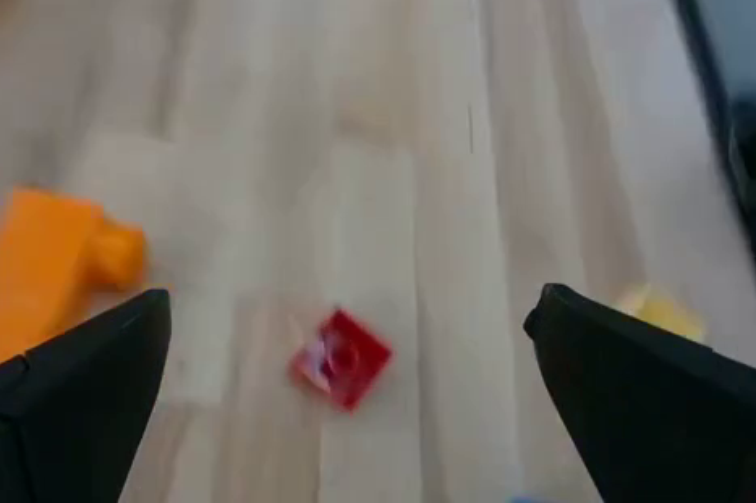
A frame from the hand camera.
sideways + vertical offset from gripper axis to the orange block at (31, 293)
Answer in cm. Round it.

Go 12 cm to the left and 4 cm down.

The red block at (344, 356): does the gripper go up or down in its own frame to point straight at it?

In the gripper's own frame, pointing straight at the red block at (344, 356) requires the gripper to move down.

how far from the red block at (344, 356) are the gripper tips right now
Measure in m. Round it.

0.12 m in a straight line.

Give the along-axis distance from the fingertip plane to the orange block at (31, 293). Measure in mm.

Estimated 85 mm.

